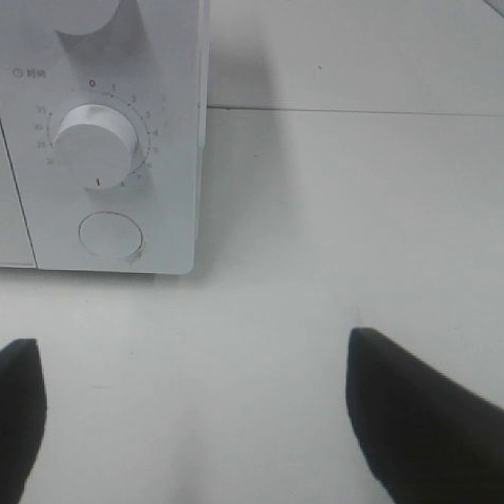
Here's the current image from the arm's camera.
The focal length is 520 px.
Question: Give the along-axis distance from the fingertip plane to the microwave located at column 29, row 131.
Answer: About 15.1 centimeters

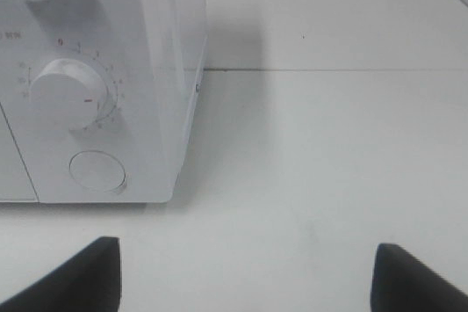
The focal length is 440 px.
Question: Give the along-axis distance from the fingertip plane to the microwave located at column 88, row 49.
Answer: About 14.4 centimeters

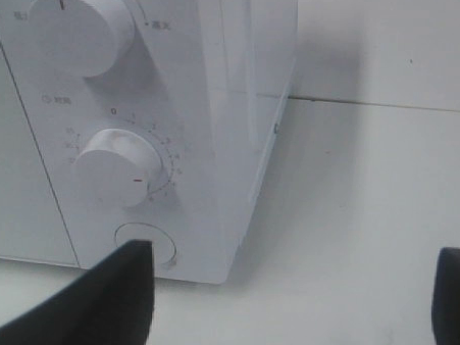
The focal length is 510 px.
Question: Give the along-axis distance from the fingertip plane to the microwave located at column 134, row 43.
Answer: About 12.0 centimeters

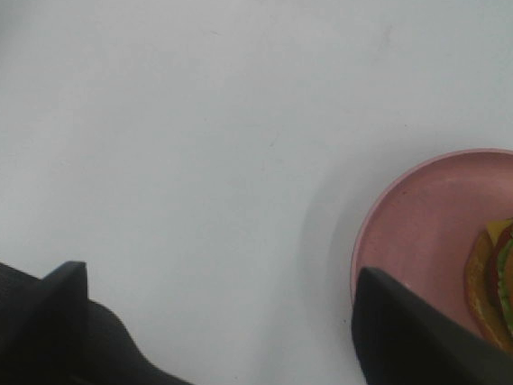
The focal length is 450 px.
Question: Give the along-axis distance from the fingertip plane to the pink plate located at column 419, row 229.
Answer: About 19.2 centimeters

